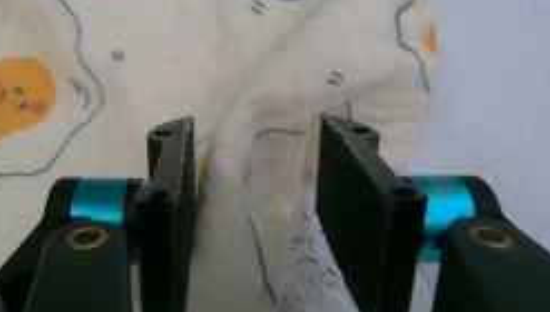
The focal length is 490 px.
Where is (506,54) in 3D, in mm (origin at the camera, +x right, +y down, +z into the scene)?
(68, -30, 153)

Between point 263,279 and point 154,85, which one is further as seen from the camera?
point 154,85

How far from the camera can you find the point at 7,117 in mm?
130

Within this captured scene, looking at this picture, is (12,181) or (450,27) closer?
(12,181)

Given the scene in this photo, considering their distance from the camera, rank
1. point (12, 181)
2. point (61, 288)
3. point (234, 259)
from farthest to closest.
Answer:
point (12, 181)
point (234, 259)
point (61, 288)

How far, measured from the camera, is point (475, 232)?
70 mm

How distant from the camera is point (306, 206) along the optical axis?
0.113 meters

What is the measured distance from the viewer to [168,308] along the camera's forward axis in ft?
0.229

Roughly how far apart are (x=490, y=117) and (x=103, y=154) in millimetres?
107

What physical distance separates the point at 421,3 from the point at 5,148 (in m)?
0.119

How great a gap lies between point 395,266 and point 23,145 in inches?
4.02

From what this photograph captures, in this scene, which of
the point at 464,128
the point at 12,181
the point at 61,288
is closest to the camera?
the point at 61,288

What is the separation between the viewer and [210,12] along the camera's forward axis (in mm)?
151

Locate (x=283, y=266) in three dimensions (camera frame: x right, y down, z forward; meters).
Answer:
(0.002, 0.024, 0.108)

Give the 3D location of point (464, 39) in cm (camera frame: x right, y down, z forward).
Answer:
(5.7, -3.6, 15.6)

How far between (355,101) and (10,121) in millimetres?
95

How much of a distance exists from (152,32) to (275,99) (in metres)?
0.054

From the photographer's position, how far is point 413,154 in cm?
13.0

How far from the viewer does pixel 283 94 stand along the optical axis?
4.59 inches

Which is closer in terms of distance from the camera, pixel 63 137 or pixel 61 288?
pixel 61 288

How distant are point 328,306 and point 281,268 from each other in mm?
21

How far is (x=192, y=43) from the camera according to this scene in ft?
0.472

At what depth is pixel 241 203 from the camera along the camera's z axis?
4.01 inches
